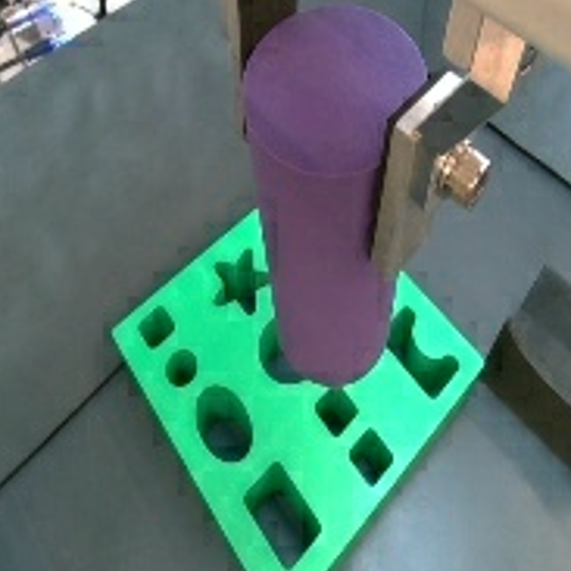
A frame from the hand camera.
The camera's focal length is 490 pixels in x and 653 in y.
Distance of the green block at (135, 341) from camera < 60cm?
Yes
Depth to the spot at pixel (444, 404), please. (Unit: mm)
390
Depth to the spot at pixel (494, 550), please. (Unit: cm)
38.7
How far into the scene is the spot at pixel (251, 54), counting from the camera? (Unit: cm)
13.8
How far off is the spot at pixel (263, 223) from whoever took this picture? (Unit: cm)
14.6
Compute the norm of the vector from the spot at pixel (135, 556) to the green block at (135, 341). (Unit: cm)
12.8
